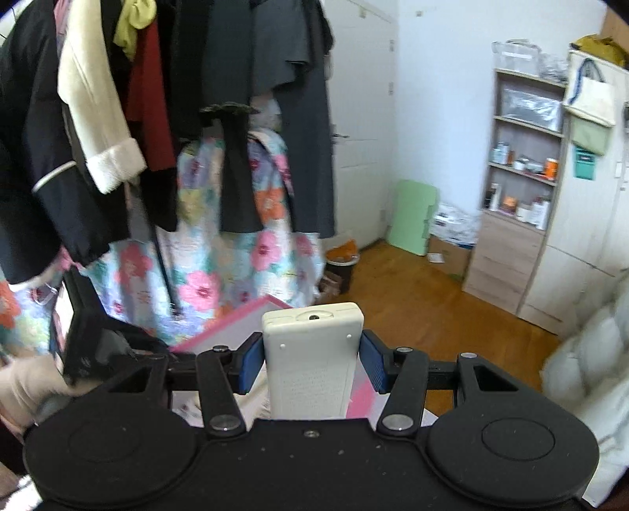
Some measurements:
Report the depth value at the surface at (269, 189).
About 1.09 m
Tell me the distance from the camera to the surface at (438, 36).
About 1.45 m
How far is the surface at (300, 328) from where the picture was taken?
About 0.12 m
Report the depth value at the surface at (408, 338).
About 1.51 m
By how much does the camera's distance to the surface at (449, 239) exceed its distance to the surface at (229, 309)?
About 0.89 m
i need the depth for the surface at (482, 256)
About 1.70 m
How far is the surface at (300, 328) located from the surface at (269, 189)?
About 1.04 m
